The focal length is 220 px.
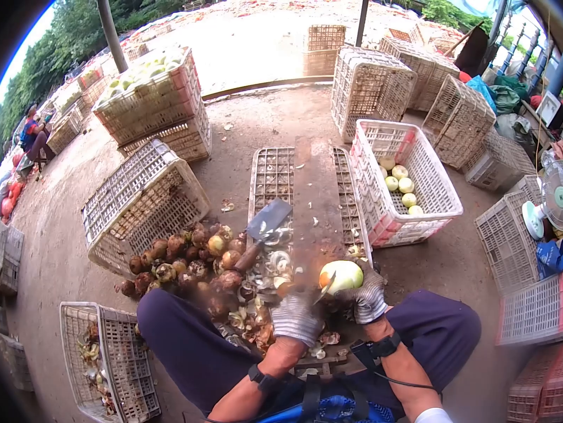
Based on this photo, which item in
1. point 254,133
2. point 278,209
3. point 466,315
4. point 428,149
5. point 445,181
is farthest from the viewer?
point 254,133

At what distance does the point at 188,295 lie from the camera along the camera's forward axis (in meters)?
0.747

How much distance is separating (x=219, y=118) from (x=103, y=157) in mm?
1093

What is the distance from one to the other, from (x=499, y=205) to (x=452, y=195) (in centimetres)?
48.0

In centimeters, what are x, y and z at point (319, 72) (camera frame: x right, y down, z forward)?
(27.5, -109.4, 142.9)

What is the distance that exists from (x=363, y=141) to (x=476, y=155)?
942mm

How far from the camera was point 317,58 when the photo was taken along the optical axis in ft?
4.369

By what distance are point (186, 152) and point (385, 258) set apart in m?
1.152

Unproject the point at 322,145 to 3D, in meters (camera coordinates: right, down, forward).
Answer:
(0.147, -0.241, 0.761)

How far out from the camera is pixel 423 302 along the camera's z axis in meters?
0.459

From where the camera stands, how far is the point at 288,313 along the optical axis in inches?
13.33

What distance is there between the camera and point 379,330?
33.2 centimetres

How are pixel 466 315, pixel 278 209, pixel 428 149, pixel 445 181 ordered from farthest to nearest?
pixel 428 149 → pixel 445 181 → pixel 278 209 → pixel 466 315

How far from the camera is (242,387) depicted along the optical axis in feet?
0.945

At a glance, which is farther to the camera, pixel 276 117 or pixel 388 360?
pixel 276 117

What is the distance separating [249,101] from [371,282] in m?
1.433

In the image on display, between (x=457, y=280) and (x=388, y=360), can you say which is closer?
(x=388, y=360)

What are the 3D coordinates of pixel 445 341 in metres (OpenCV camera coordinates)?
(0.334, 0.268, 0.289)

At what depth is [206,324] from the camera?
1.353 feet

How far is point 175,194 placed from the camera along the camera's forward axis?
1023mm

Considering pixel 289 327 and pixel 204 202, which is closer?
pixel 289 327

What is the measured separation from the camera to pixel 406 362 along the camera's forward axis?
0.939 feet

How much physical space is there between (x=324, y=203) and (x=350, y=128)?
34.62 inches
